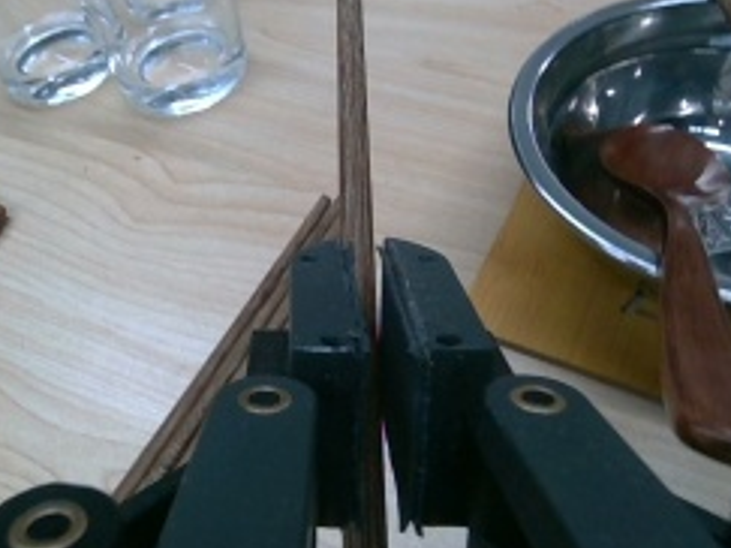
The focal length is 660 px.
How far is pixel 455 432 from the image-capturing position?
0.079 metres

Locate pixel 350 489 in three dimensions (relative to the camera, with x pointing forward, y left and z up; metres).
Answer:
(0.080, 0.002, -0.026)

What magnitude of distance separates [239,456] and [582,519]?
0.098 feet

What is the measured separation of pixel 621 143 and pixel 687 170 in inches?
0.90

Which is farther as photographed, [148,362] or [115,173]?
[115,173]

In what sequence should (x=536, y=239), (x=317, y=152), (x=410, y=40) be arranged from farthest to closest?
(x=410, y=40)
(x=317, y=152)
(x=536, y=239)

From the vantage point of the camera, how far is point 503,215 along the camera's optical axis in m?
0.249

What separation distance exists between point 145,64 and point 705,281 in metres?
0.233

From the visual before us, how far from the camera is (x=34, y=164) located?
29.0 cm

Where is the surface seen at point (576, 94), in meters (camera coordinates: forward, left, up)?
(0.235, -0.073, 0.063)

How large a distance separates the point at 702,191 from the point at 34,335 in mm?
240

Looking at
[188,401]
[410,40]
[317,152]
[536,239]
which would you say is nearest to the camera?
[188,401]

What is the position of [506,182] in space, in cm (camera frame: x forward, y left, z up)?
(25.8, -5.4, 3.6)

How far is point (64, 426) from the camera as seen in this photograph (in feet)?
0.691

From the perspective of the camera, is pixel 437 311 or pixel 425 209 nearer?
pixel 437 311

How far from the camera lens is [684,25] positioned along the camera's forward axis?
0.237 meters

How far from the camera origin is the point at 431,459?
3.12 inches

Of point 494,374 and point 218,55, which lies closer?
point 494,374

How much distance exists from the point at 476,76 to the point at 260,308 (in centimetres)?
15.0

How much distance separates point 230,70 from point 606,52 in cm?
16.4

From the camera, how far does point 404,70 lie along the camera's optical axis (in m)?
0.305

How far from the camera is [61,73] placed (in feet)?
1.027

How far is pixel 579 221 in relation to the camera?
180mm
